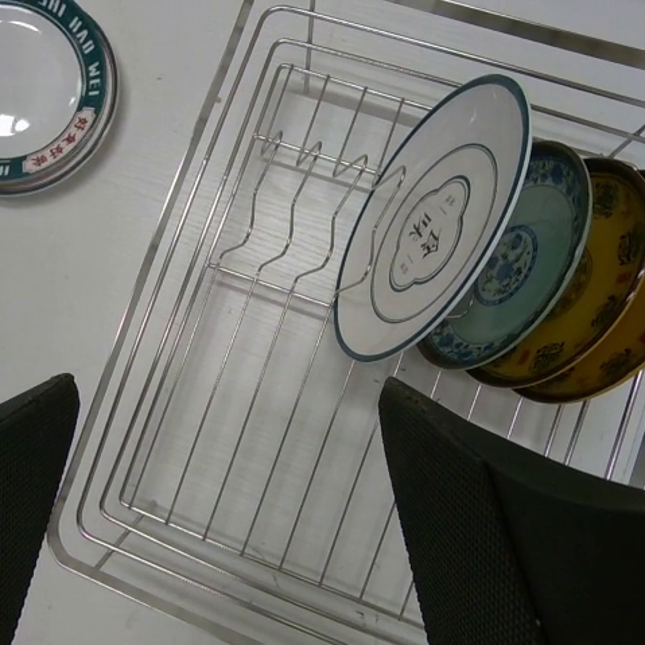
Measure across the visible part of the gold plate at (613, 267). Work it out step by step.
Real size ~ 12.9 cm
Edge pixels: (522, 387), (639, 175)
Apparent size = sqrt((639 - 522)**2 + (387 - 175)**2) = 242 px
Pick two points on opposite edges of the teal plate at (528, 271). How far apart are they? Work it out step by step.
Real size ~ 12.9 cm
Edge pixels: (462, 368), (581, 161)
Apparent size = sqrt((581 - 462)**2 + (368 - 161)**2) = 239 px
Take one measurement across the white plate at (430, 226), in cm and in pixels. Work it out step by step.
Real size ~ 17.2 cm
Edge pixels: (353, 355), (514, 81)
Apparent size = sqrt((514 - 353)**2 + (355 - 81)**2) = 318 px
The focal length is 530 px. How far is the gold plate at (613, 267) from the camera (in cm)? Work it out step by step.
Distance = focal length * real size / apparent size = 530 * 12.9 / 242 = 28.3 cm
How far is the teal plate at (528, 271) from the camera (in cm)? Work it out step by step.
Distance = focal length * real size / apparent size = 530 * 12.9 / 239 = 28.6 cm
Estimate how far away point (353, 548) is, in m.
0.40
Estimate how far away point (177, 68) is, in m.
0.45
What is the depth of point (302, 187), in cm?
42.8
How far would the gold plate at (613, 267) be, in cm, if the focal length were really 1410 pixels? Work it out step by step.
Distance = focal length * real size / apparent size = 1410 * 12.9 / 242 = 75.2 cm
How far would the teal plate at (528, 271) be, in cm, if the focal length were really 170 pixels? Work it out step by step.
Distance = focal length * real size / apparent size = 170 * 12.9 / 239 = 9.2 cm
